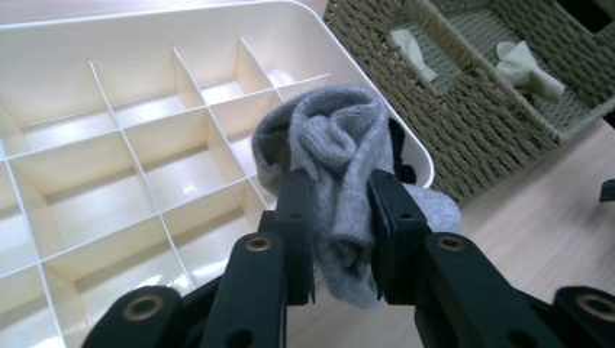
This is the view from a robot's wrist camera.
The camera's distance to the spot at pixel 145,224 is greater than its distance to the rolled grey sock at 341,166 by 0.088 m.
The distance from the white divided organizer box at 87,152 to the rolled grey sock at 341,166 is 0.183 m.
Seen from the camera, the spot at pixel 524,284 lies at a depth of 0.291 m.
Seen from the camera, of the white divided organizer box at 87,152 and the woven green basket at 464,122 the further one is the woven green basket.
Measured from the camera, the spot at pixel 345,79 is 0.264 m away.
Between the spot at pixel 183,164 and the spot at pixel 208,89, the one that comes first in depth is the spot at pixel 183,164.
Relative to the camera, the spot at pixel 324,225 sits at a depth of 0.091 m.
From the lens, the spot at pixel 15,235 is about 0.195 m away.
